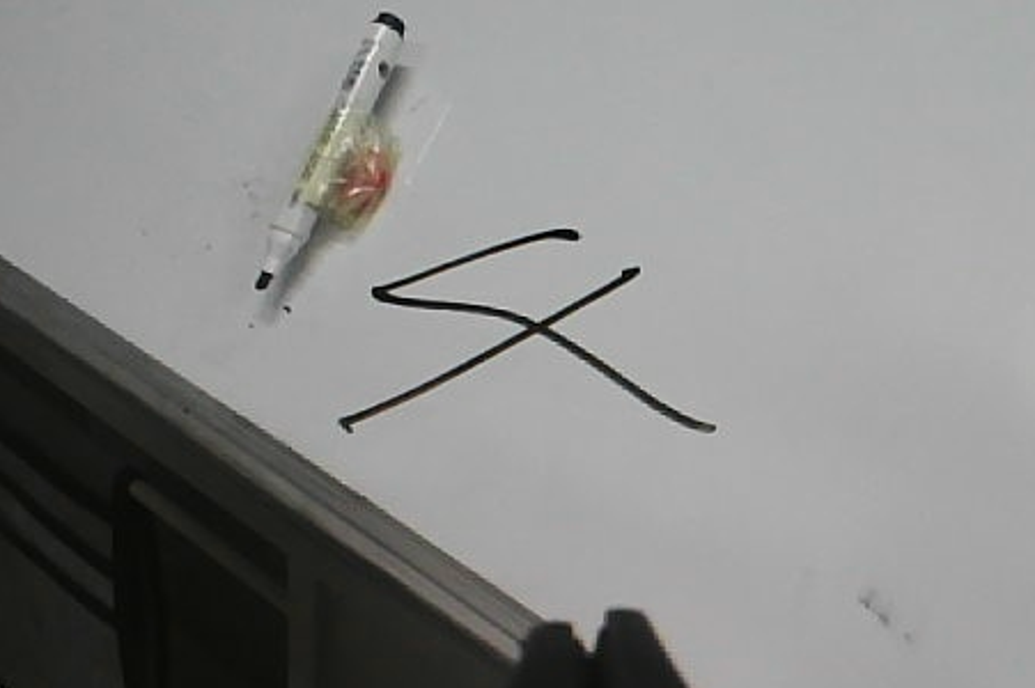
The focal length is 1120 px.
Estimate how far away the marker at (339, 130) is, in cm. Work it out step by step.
Physical size ≈ 13.0 cm
Edge pixels: (260, 289), (396, 17)
Size in the image = sqrt((396 - 260)^2 + (289 - 17)^2) = 304 px
Distance = focal length * physical size / size in the image = 1120 * 13.0 / 304 = 47.9 cm
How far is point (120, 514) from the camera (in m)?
0.62
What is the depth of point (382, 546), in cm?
39.7
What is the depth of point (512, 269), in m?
0.43
